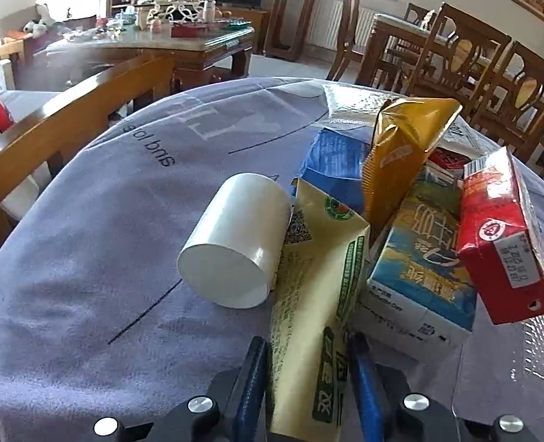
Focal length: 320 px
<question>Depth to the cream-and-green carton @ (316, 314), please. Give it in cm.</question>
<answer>10.0 cm</answer>
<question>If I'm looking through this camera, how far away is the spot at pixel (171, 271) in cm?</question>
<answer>15.5 cm</answer>
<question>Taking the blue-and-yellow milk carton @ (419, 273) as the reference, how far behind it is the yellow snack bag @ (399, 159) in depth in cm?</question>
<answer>3.8 cm</answer>
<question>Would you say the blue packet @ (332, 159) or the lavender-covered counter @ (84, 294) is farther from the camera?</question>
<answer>the blue packet</answer>
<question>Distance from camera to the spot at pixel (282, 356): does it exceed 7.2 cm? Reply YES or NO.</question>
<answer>YES</answer>
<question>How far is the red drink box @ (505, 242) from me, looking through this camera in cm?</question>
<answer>9.5 cm</answer>
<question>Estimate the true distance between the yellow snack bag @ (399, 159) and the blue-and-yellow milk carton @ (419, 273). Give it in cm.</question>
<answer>6.5 cm</answer>
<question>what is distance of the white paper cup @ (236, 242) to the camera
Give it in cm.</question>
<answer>12.1 cm</answer>
